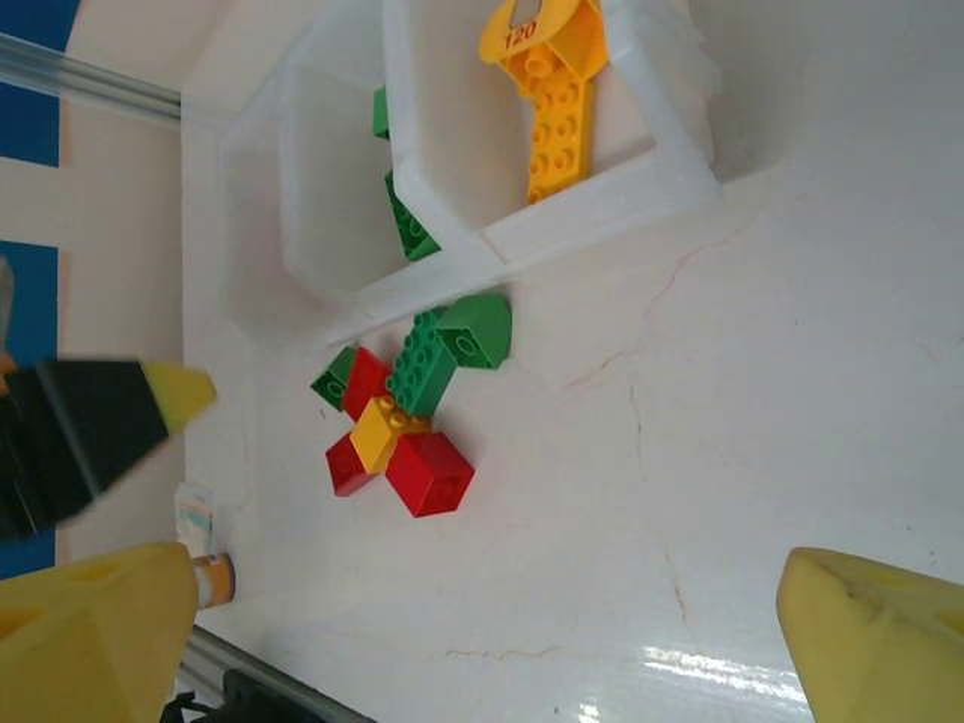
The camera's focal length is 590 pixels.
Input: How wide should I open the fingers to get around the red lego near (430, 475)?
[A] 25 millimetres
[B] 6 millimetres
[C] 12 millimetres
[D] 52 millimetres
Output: D
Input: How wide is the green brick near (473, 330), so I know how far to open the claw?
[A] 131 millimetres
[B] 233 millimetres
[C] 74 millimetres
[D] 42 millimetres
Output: D
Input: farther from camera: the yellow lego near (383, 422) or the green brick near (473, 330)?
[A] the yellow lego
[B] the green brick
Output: A
